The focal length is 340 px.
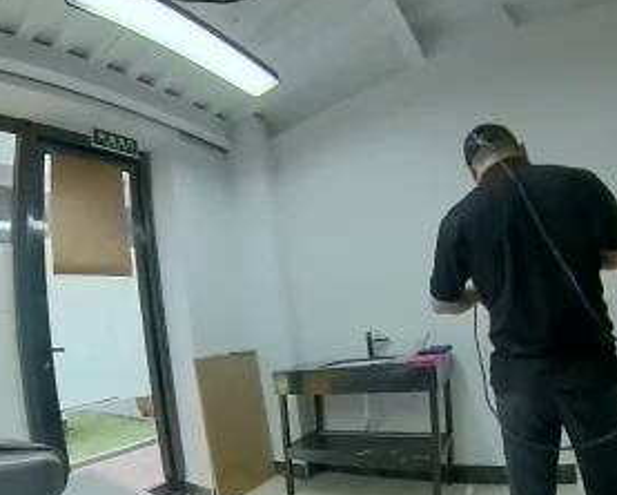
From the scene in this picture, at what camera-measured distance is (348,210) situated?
243.6cm

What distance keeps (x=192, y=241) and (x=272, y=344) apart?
94.9 cm

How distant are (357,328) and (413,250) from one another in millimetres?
627

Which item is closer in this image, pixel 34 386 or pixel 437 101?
pixel 34 386

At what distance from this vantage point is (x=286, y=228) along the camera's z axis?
105.57 inches

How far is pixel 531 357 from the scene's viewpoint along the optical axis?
0.842 meters

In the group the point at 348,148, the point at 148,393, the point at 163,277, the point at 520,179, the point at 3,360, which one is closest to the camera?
the point at 520,179

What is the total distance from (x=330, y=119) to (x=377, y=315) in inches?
58.66

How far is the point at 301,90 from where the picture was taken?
8.726 feet

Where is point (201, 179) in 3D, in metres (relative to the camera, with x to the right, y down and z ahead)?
(-0.800, -0.544, 2.548)

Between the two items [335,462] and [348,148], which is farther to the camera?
[348,148]

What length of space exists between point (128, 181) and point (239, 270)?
1089 millimetres

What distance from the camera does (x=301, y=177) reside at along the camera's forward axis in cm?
267.8

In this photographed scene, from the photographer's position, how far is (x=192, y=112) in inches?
98.59

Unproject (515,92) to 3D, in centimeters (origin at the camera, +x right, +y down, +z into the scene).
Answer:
(126.7, -97.9, 197.8)

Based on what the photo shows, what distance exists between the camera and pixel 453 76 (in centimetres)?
218.7

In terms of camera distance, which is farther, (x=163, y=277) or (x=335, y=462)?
(x=163, y=277)

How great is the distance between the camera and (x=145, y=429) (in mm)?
1830

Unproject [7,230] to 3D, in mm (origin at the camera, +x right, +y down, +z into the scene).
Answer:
(-1693, -197, 1502)

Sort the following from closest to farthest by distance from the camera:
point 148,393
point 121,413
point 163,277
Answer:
1. point 121,413
2. point 148,393
3. point 163,277

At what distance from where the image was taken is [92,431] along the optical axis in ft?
4.998

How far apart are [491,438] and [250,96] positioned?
286.5 centimetres

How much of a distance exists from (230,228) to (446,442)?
2108mm
